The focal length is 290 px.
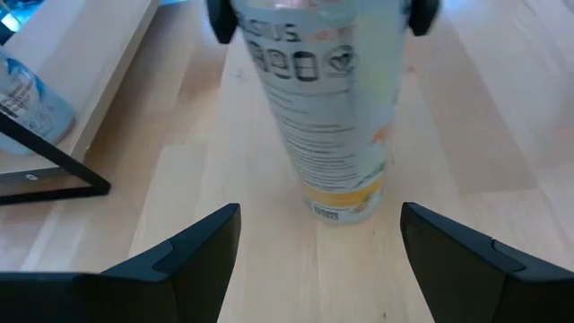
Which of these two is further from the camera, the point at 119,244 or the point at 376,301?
the point at 119,244

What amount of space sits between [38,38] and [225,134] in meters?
0.292

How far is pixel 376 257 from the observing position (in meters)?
0.175

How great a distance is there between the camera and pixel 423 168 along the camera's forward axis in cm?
20.1

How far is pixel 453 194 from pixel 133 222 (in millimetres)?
233

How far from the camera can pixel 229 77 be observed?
302mm

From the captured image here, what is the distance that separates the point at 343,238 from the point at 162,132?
0.196 meters

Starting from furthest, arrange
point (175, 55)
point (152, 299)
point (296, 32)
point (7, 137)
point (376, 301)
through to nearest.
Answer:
point (175, 55), point (7, 137), point (376, 301), point (296, 32), point (152, 299)

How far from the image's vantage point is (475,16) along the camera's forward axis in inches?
10.88

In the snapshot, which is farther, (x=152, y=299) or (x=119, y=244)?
(x=119, y=244)

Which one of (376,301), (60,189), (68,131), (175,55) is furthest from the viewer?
(175,55)

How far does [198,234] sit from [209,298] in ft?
0.058

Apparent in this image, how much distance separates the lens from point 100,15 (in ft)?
1.150

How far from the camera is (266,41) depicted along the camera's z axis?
9.0 cm

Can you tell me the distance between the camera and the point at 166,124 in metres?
0.281

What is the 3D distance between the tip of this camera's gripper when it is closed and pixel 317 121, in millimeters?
36

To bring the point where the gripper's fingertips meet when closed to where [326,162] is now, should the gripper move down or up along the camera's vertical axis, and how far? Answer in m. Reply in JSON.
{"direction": "up", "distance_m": 0.020}

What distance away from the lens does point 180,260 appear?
0.209 ft

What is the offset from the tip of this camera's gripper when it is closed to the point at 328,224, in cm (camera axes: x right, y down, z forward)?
(1.6, 2.1, 8.3)

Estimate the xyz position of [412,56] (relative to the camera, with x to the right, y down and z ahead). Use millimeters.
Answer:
(112, -98, 263)

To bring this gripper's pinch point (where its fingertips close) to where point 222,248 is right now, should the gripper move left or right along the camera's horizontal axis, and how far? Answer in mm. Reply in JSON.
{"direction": "left", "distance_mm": 30}

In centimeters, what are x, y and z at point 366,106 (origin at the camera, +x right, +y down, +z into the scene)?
(2.9, -2.2, 11.0)

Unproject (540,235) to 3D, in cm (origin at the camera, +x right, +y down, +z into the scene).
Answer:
(14.3, 4.0, 16.4)

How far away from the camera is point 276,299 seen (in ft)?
0.570

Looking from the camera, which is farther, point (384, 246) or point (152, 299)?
point (384, 246)

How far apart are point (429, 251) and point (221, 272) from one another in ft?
0.202

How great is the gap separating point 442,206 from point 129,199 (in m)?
0.237
